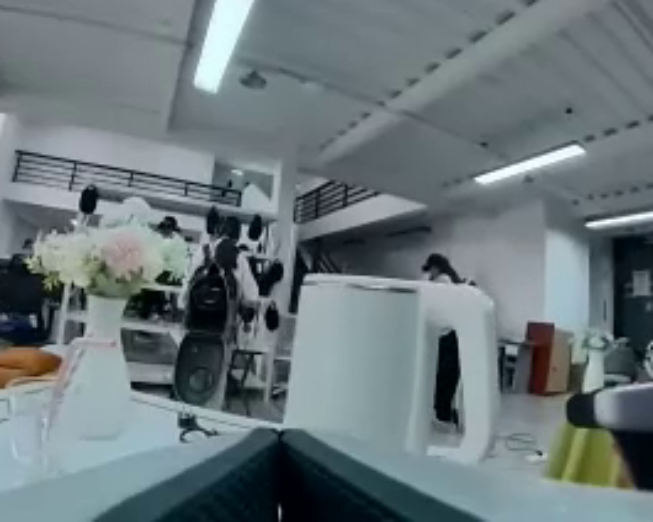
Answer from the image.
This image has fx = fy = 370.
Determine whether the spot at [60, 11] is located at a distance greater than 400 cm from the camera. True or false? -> false
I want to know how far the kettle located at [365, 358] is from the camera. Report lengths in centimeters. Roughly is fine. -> 31 cm
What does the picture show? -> A white kettle and a vase of pale flowers stand in the foreground of a large indoor space, with a person in dark clothing, shelves and railings behind them.
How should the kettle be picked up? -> By its handle, keeping it upright
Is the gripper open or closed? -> It looks closed
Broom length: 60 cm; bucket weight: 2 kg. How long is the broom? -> The broom is 60 cm long.
